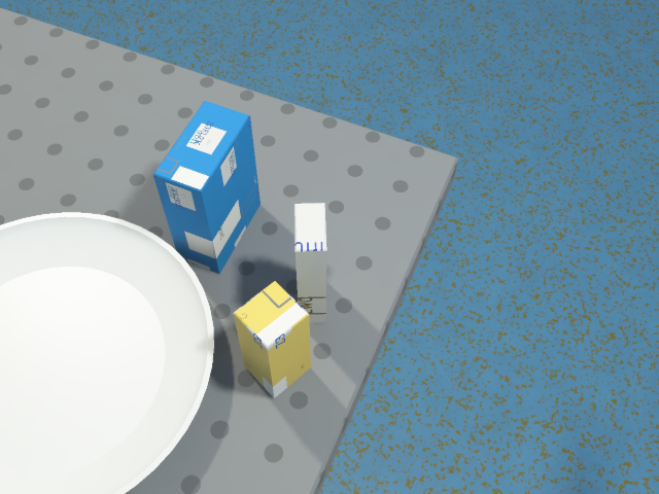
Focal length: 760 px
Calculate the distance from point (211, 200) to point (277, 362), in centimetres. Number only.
10
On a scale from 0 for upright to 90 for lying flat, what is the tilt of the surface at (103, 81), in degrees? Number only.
90
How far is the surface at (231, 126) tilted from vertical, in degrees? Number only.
90
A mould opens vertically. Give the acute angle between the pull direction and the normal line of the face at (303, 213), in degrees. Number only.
0
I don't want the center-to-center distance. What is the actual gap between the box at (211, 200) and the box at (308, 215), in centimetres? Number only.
5
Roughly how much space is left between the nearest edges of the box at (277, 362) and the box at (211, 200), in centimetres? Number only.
6
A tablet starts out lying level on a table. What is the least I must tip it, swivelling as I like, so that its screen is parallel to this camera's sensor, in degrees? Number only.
33
